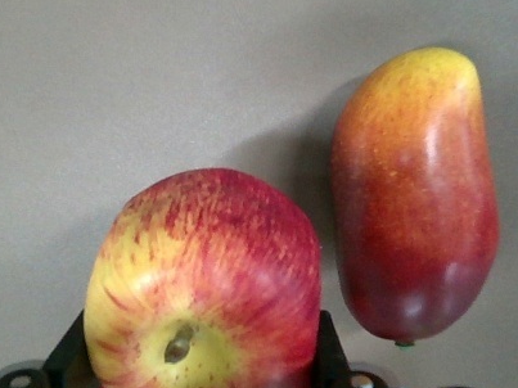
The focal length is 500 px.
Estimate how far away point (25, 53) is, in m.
0.261
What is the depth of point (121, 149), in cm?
25.8
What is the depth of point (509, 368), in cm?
24.0
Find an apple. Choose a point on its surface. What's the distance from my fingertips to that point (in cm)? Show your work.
Where the fingertips would meet: pixel (204, 349), depth ≈ 16.4 cm
Apple: pixel (201, 312), depth ≈ 11.9 cm
Forward = object depth - fingertip depth = 11.9 - 16.4 = -4.5 cm
Right of the fingertips ≈ 0.2 cm
Down from the fingertips ≈ -2.6 cm
Straight-line distance = √(forward² + right² + down²) = √((-4.5)² + 0.2² + (-2.6)²) = 5.2 cm
